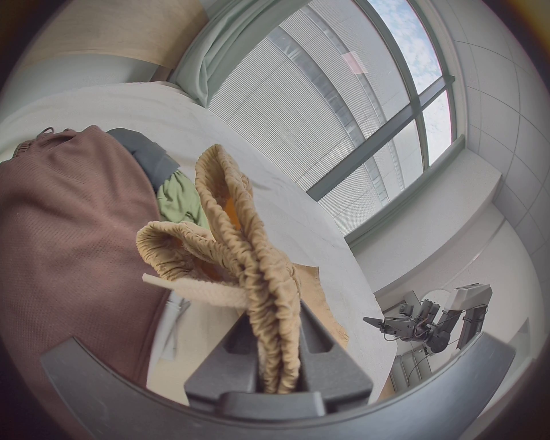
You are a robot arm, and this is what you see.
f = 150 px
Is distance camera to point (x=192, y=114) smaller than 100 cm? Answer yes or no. yes
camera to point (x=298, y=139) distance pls 114.3 cm
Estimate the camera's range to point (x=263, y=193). 55.6 cm
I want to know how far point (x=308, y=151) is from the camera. 124.2 cm
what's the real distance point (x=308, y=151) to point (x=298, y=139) 15.4 cm
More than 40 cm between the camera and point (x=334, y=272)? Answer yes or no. yes
